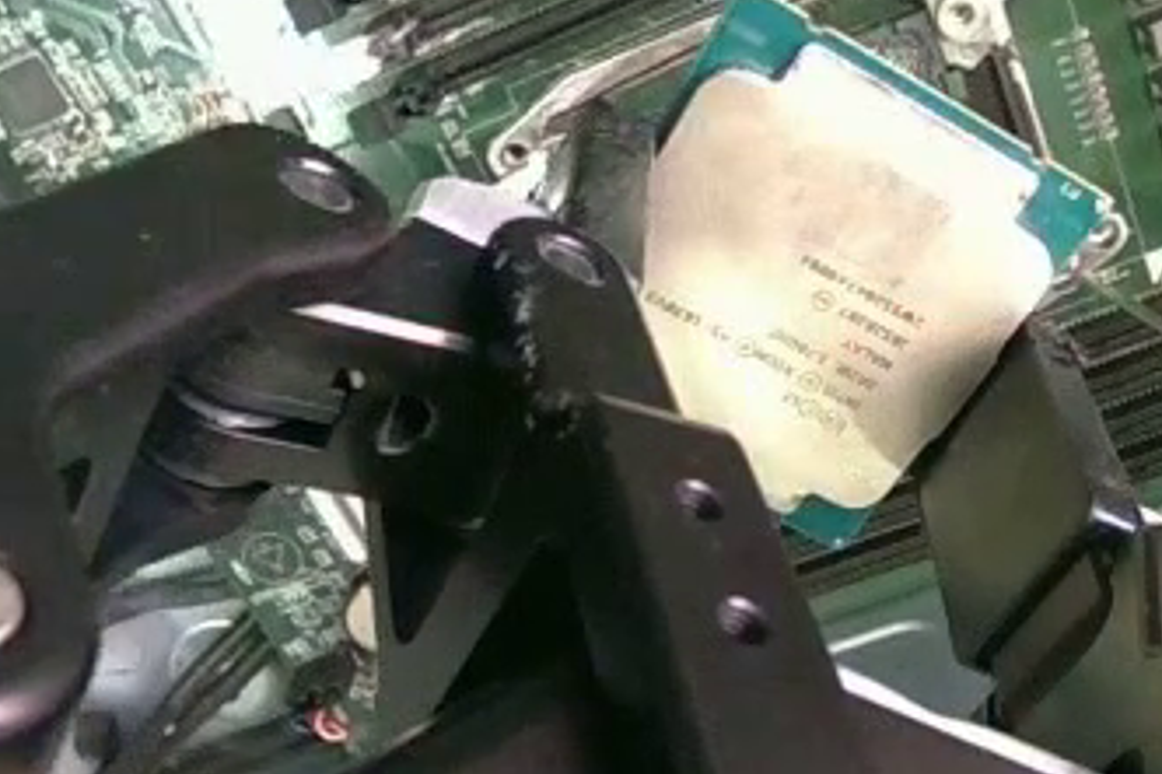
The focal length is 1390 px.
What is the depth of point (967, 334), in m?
0.143
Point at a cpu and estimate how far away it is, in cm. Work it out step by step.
Pixel: (852, 302)
Edges: (672, 99), (976, 385)
Apparent size = √((976 − 672)² + (385 − 99)²) = 417 px
Actual size ≈ 4.3 cm
Distance from the camera = focal length × actual size / apparent size = 1390 × 4.3 / 417 = 14.3 cm
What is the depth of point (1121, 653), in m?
0.109
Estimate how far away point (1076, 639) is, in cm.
11.8
